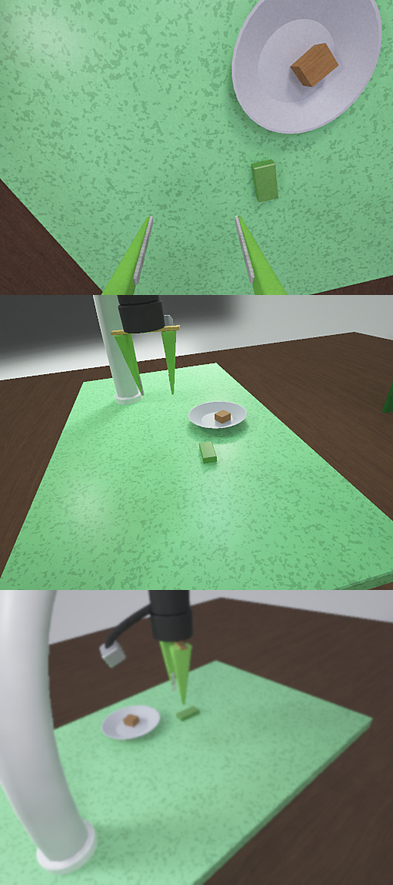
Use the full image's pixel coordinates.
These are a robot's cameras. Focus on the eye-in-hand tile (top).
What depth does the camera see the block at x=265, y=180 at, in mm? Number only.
257

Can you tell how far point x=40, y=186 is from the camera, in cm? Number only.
26.7

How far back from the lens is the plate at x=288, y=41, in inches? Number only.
7.9

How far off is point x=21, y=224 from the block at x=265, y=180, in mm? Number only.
1978

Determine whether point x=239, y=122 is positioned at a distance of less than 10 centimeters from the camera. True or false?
False

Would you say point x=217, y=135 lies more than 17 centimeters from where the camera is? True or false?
True

